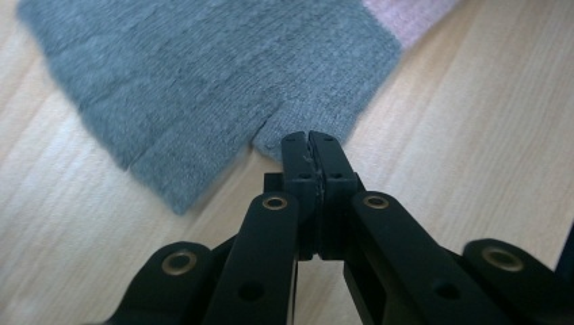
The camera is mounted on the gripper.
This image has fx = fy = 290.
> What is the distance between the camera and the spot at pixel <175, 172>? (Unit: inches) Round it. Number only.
4
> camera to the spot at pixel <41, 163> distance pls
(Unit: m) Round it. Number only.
0.10
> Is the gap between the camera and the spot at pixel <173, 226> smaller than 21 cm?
Yes.
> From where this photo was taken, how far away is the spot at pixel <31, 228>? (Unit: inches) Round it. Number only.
4
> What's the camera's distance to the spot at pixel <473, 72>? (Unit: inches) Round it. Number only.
5
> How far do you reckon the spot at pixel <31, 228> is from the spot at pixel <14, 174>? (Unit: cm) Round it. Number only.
2
